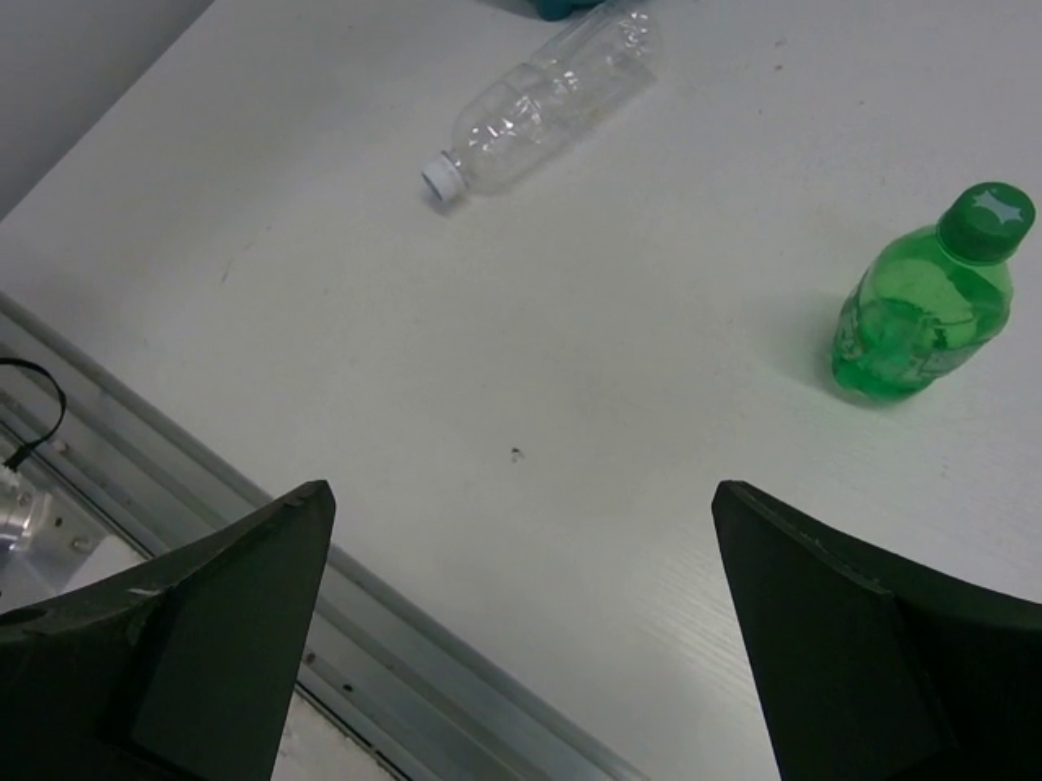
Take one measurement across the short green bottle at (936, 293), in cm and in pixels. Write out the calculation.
Real size ~ 6.6 cm
Edge pixels: (892, 241), (982, 346)
Size in pixels = sqrt((982 - 892)**2 + (346 - 241)**2) = 138 px
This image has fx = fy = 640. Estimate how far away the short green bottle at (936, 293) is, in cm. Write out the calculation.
Depth = focal length * real size / size in pixels = 640 * 6.6 / 138 = 30.6 cm
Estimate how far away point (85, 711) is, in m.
0.067
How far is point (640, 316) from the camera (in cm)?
44.6
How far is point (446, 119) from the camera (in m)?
0.549
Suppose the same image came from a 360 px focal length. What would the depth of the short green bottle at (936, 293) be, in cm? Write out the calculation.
Depth = focal length * real size / size in pixels = 360 * 6.6 / 138 = 17.2 cm
